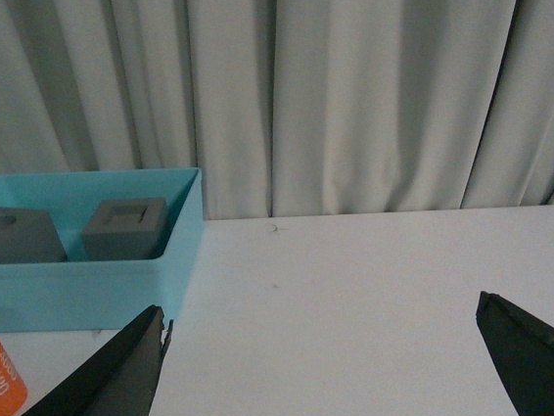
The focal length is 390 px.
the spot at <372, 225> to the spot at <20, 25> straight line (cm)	57.4
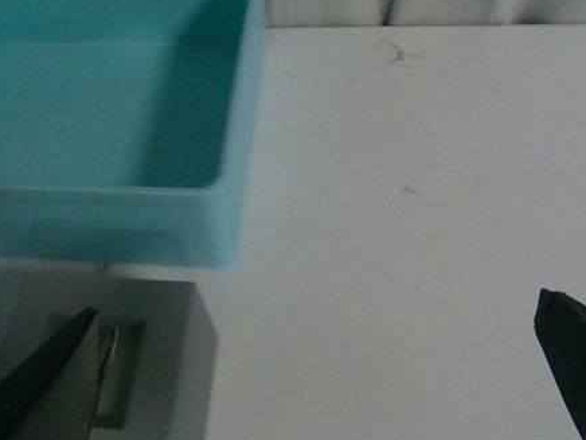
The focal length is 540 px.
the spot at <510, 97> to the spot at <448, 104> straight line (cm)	5.0
